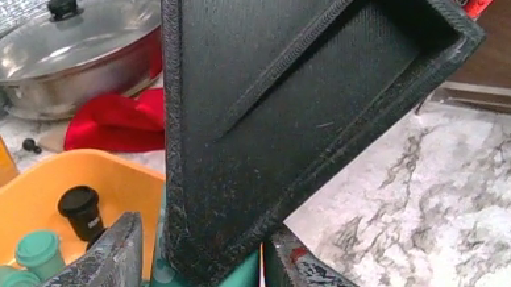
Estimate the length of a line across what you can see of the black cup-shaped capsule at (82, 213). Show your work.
Physical span ≈ 3.1 cm
Endpoints: (70, 223), (98, 202)
Span in pixels = √((98 - 70)² + (223 - 202)²) = 35 px
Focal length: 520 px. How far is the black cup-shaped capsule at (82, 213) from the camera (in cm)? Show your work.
Distance = focal length · physical span / span in pixels = 520 · 3.1 / 35 = 46.1 cm
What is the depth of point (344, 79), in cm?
10.7
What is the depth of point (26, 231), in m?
0.458
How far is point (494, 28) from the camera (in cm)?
45.5
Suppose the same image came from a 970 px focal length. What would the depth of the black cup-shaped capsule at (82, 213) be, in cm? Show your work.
Distance = focal length · physical span / span in pixels = 970 · 3.1 / 35 = 85.9 cm
